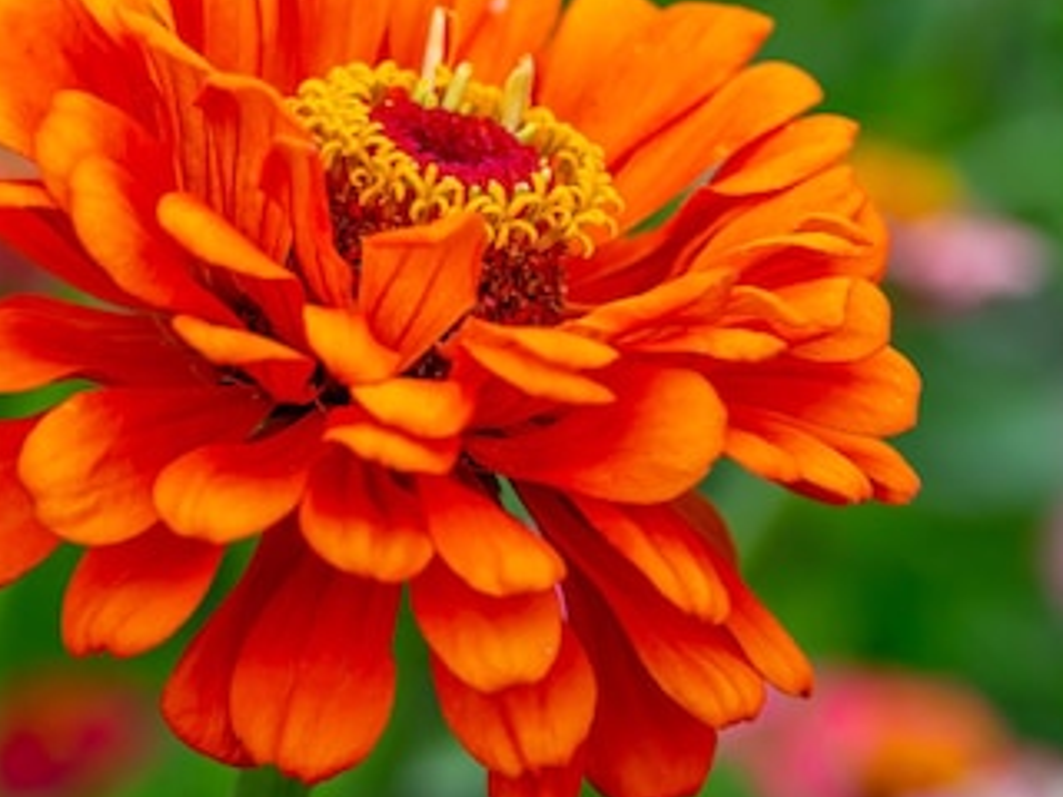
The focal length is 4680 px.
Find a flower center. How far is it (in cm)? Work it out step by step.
Position in the image: (463, 167)
Edges: (303, 84), (596, 244)
Apparent size = sqrt((596 - 303)^2 + (244 - 84)^2) = 334 px
Real size: about 3.0 cm
Distance = focal length * real size / apparent size = 4680 * 3.0 / 334 = 42.0 cm
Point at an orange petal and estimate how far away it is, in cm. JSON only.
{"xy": [38, 347], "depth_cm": 39.6}
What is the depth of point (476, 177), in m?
0.42
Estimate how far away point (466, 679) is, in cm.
37.5
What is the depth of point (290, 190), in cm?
39.7
